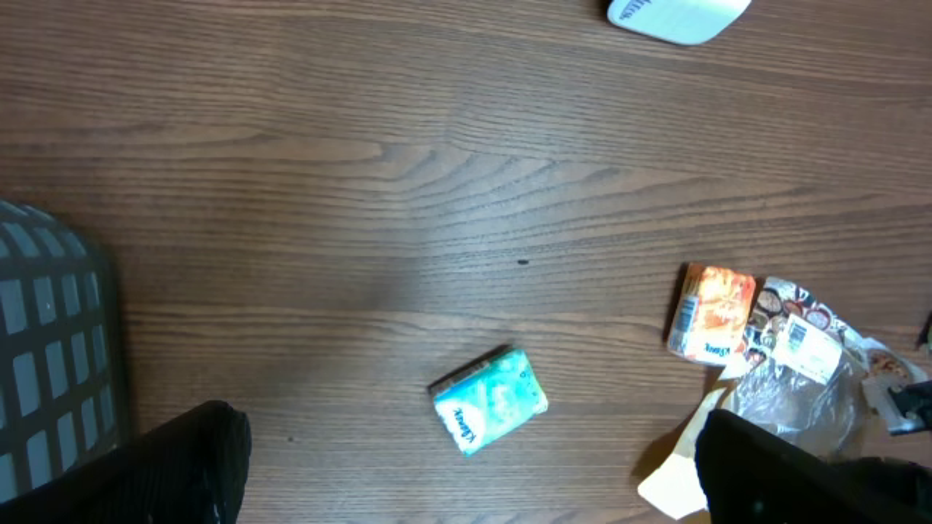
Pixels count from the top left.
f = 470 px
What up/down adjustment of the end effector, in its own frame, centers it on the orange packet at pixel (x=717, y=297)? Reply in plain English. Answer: It's 11.4 cm down in the gripper's frame.
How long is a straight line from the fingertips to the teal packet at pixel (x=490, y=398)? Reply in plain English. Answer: Looks like 25.4 cm.
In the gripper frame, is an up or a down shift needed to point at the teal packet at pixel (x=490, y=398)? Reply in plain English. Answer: You'd move down.
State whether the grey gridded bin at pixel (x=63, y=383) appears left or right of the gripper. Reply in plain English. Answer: Left, I think.
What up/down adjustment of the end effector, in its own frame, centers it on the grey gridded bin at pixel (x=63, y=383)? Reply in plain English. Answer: You'd move 8.3 cm down.
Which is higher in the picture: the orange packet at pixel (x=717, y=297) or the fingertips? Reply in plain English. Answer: In the picture, the orange packet at pixel (x=717, y=297) appears higher than the fingertips.
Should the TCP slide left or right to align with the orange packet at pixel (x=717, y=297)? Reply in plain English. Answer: Right, I think.
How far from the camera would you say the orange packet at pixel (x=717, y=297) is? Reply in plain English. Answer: About 36.8 cm.
